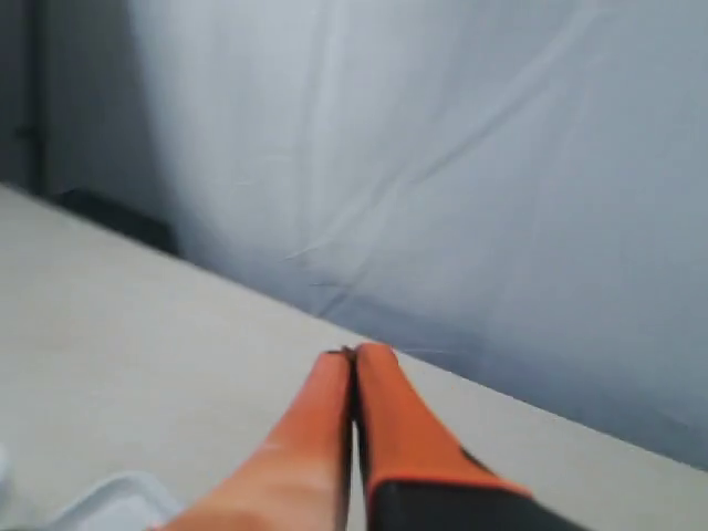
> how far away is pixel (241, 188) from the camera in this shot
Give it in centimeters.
82.4 cm, roughly.
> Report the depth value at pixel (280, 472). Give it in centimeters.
About 7.3 cm.
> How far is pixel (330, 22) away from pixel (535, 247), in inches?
The distance is about 14.1 in.
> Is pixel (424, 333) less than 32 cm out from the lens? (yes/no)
no
